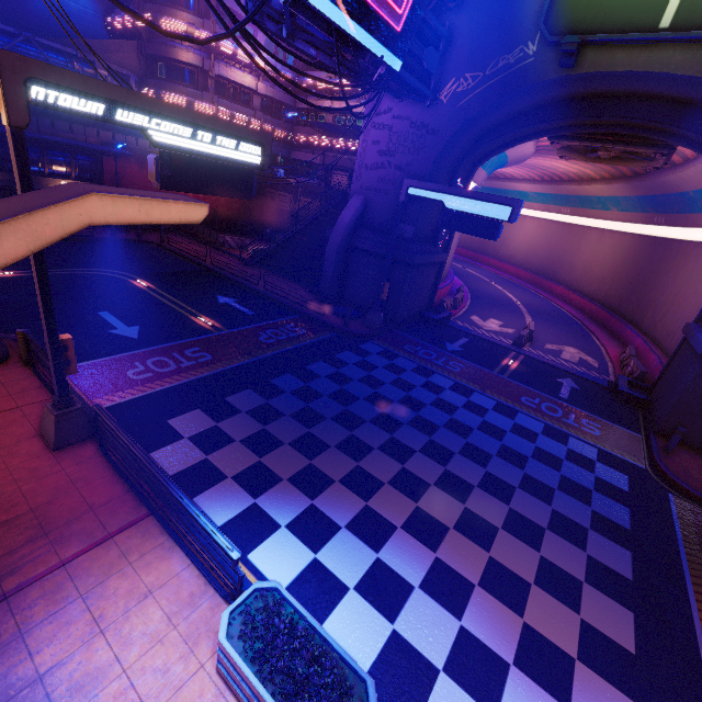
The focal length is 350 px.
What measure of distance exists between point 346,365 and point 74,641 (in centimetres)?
1086

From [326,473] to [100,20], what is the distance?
4178 centimetres

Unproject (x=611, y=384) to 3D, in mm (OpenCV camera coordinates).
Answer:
(13371, 1717, 18016)

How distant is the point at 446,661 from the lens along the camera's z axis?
5.75 meters

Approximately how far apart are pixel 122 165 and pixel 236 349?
22.7 meters

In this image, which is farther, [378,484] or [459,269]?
[459,269]

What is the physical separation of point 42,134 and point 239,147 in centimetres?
2158

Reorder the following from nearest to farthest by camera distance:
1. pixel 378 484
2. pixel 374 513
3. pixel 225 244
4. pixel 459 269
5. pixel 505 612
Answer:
pixel 505 612
pixel 374 513
pixel 378 484
pixel 225 244
pixel 459 269

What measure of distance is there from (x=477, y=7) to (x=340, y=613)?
70.2ft

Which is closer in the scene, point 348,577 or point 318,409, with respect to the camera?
point 348,577

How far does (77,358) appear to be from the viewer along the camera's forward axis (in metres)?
11.4

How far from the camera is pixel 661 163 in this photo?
18.8m

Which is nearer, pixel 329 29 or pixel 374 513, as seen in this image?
pixel 374 513

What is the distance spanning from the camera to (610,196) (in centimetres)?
3181

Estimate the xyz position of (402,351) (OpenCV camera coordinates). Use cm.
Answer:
(247, 3, 1703)

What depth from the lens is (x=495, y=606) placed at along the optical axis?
6.73 metres

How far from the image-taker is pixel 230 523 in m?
7.21

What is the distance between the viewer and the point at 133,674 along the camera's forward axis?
475 cm

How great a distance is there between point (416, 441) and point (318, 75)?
124ft

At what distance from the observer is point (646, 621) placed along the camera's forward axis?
7.05 meters

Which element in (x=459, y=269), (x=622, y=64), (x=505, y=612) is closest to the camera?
(x=505, y=612)

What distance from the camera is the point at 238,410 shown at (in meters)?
10.5

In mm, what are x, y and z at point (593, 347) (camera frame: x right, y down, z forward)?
(16818, -266, 24297)
